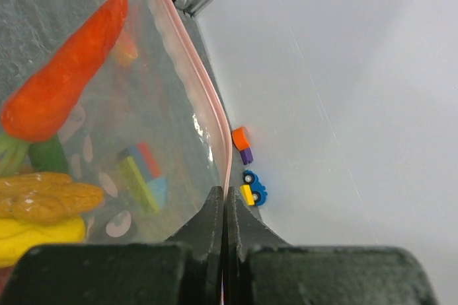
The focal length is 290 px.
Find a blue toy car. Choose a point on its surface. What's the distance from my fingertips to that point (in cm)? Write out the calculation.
Where the fingertips would meet: at (226, 191), depth ~ 15.0 cm
Blue toy car: at (250, 178), depth ~ 71.8 cm
Forward = object depth - fingertip depth = 71.8 - 15.0 = 56.8 cm
Right of the fingertips ~ 5.6 cm
Down from the fingertips ~ 3.1 cm
Total distance = sqrt(forward**2 + right**2 + down**2) = sqrt(56.8**2 + 5.6**2 + 3.1**2) = 57.2 cm
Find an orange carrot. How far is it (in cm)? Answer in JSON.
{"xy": [38, 105], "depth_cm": 22.0}
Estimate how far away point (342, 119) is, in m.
0.645
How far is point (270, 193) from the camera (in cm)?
74.6
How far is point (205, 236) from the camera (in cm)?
8.3
